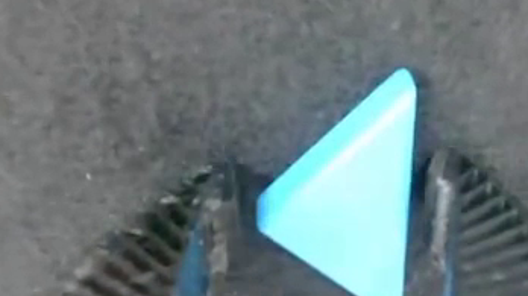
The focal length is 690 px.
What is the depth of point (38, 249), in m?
0.12
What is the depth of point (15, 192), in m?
0.12
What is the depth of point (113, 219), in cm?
12.2
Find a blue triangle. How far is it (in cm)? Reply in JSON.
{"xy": [346, 196], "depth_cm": 11.9}
